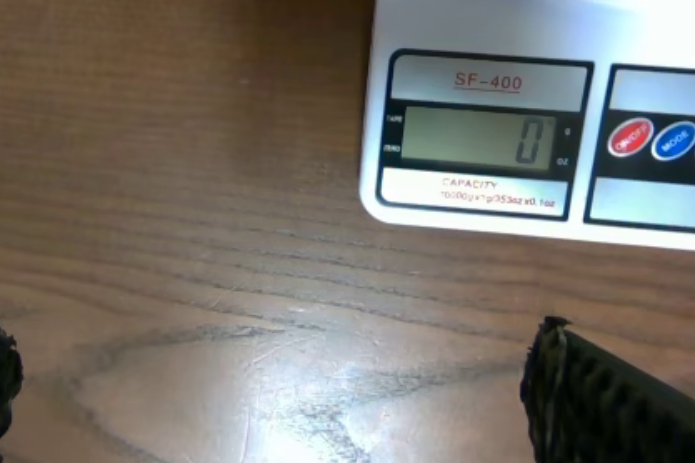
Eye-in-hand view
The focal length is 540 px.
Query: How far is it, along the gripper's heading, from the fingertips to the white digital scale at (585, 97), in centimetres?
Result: Roughly 10.4 centimetres ahead of the tips.
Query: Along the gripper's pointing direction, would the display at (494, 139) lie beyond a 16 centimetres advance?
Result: No.
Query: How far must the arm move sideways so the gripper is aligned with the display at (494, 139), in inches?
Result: Just about 3.0 inches right.
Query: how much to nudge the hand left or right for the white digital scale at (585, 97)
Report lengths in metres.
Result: 0.104 metres right, approximately.
